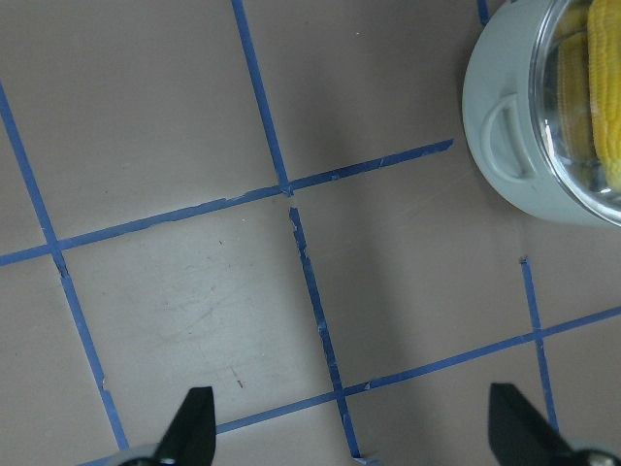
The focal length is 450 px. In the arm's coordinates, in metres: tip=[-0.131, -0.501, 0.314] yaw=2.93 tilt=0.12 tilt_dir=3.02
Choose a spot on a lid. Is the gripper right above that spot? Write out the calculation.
Lid: pixel (576, 55)
Spot straight below the gripper: (292, 259)
Gap right in the picture ≈ 0.281 m
Gap up in the picture ≈ 0.196 m
Picture right, in the arm's axes = (cos(yaw), sin(yaw)) = (cos(2.93), sin(2.93)) = (-0.978, 0.210)
Picture up, in the arm's axes = (-sin(yaw), cos(yaw)) = (-0.210, -0.978)
Move = gap right × picture right + gap up × picture up = 0.281 × (-0.978, 0.210) + 0.196 × (-0.210, -0.978) = (-0.316, -0.133) m
New position = tip + move = (-0.131, -0.501) + (-0.316, -0.133) = (-0.447, -0.634) m
Distance to move = √((-0.316)² + (-0.133)²) = 0.343 m
Lined up (within 0.02 m)? 0.343 ≥ 0.02, so no
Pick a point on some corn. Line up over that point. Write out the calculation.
Corn: pixel (600, 102)
Spot straight below the gripper: (292, 259)
Gap right in the picture ≈ 0.283 m
Gap up in the picture ≈ 0.147 m
Picture right, in the arm's axes = (cos(yaw), sin(yaw)) = (cos(2.93), sin(2.93)) = (-0.978, 0.210)
Picture up, in the arm's axes = (-sin(yaw), cos(yaw)) = (-0.210, -0.978)
Move = gap right × picture right + gap up × picture up = 0.283 × (-0.978, 0.210) + 0.147 × (-0.210, -0.978) = (-0.308, -0.084) m
New position = tip + move = (-0.131, -0.501) + (-0.308, -0.084) = (-0.439, -0.585) m
Distance to move = √((-0.308)² + (-0.084)²) = 0.319 m
Lined up already (within 0.02 m)? 0.319 ≥ 0.02, so no
